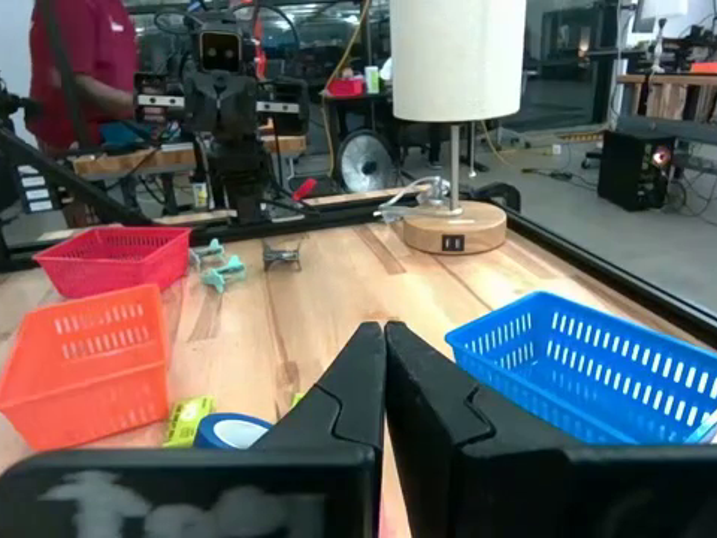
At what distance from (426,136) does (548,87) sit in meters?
1.232

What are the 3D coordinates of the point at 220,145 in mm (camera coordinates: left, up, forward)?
(190, 169, 660)

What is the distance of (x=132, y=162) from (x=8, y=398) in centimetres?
152.9

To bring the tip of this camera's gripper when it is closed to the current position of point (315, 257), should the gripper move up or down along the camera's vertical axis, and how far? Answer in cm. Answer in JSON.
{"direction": "up", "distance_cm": 3.4}

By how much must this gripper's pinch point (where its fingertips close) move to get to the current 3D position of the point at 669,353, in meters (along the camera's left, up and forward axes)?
(-0.200, -0.038, 0.216)

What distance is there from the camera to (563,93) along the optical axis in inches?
160.91

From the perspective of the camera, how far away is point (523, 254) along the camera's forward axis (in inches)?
24.31

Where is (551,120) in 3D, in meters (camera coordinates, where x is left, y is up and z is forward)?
(-1.673, 1.288, 4.218)

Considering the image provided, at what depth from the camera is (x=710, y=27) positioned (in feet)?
10.598

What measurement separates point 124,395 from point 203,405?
5.6 cm

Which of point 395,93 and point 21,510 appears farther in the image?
point 395,93

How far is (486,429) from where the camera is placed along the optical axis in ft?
0.206

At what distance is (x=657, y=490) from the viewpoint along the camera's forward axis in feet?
0.115

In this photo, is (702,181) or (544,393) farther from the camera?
(702,181)

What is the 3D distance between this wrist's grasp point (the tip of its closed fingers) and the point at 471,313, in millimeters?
395

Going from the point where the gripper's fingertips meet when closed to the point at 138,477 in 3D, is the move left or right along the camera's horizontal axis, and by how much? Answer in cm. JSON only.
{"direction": "left", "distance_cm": 2.3}

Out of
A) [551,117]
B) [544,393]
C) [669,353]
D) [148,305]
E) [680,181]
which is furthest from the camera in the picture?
[551,117]

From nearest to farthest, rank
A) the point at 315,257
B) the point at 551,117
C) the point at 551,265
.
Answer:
the point at 551,265, the point at 315,257, the point at 551,117

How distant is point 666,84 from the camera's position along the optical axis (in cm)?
307.3

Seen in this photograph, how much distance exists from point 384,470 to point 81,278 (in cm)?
43.3

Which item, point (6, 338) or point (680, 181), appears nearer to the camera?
point (6, 338)

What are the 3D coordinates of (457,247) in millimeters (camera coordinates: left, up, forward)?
(-127, 28, 624)

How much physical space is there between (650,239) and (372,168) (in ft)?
6.214

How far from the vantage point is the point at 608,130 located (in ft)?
11.169

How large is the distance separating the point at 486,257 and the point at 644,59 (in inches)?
147.22

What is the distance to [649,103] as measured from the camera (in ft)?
11.330

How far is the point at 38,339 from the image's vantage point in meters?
0.403
